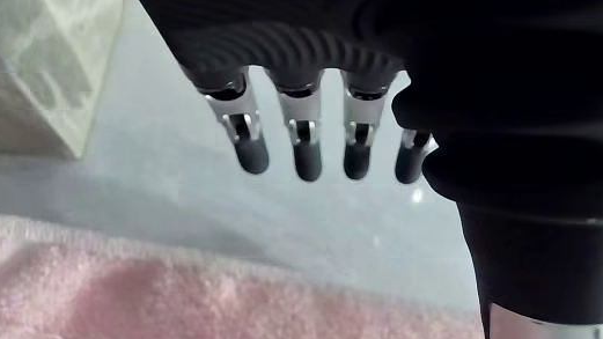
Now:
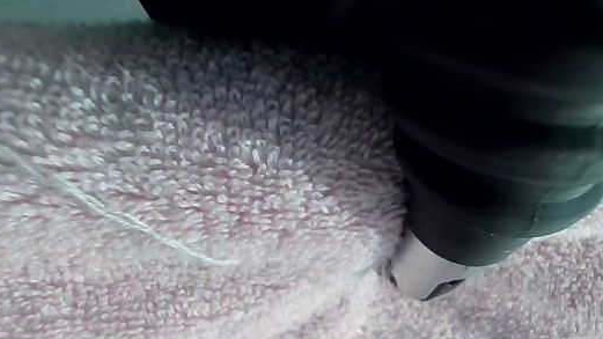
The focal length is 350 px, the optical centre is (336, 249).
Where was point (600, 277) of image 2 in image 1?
out of view
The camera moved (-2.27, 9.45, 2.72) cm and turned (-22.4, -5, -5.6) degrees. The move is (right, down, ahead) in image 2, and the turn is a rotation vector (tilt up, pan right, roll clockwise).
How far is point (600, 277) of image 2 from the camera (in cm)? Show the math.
Match in image 1: out of view, so can't triangulate
Estimated depth ≈ 10.3 cm
